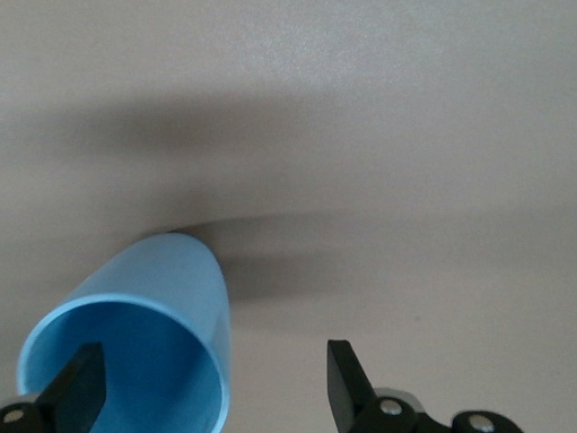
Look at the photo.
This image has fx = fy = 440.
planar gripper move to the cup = left: 0.8 inches, up: 0.9 inches
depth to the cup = 5.9 inches
